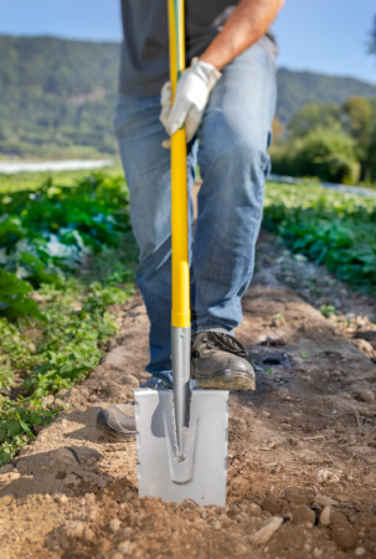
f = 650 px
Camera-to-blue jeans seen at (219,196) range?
1.39 metres

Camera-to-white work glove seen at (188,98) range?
1.36 metres

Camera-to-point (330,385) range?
1.72 metres

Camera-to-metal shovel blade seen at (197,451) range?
1.28 metres

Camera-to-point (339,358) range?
1.87 metres

